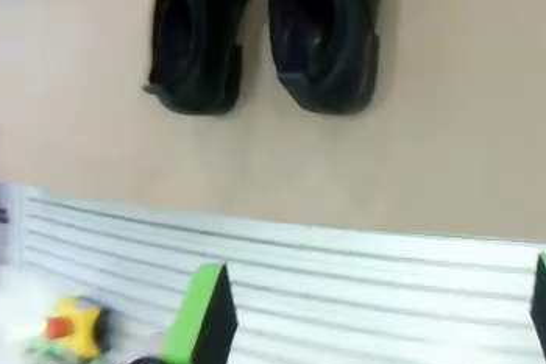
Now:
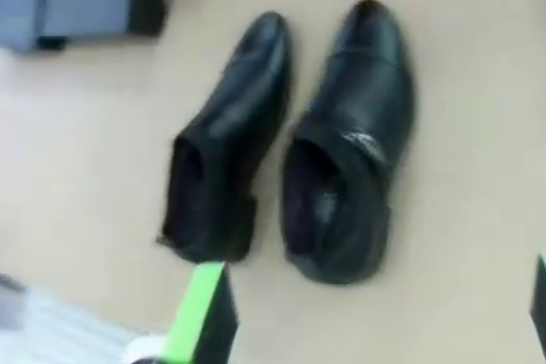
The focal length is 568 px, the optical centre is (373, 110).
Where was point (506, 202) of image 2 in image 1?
[487, 16]
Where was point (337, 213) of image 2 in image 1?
[327, 35]
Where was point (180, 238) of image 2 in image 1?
[168, 82]
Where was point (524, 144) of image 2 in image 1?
out of view
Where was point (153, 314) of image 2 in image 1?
[144, 182]
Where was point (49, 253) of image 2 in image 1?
[34, 146]
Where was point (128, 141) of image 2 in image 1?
[108, 17]
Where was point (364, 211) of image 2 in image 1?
[350, 27]
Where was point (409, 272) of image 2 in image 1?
[397, 94]
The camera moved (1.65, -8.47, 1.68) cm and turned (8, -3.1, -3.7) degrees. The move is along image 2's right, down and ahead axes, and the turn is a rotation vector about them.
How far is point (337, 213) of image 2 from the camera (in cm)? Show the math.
Same point in image 1: (327, 35)
Lens distortion: small
Without the rotation = (327, 35) rotated by (-8, 3.1, 3.7) degrees = (360, 113)
Parallax in y = 113 - 213 = -100 px
Pixels from centre = 113 - 110 = 3 px
Depth = (focal length * move down - pixels from centre * move ahead) / parallax = (568 * (-8.47) - 3 * 1.68) / (-100) = (-4810.96 - 5.04) / (-100) = -4816 / (-100) = 48.2 cm
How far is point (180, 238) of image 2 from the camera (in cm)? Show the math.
Same point in image 1: (168, 82)
Lens distortion: too large to triangulate
Depth ~ 50.0 cm
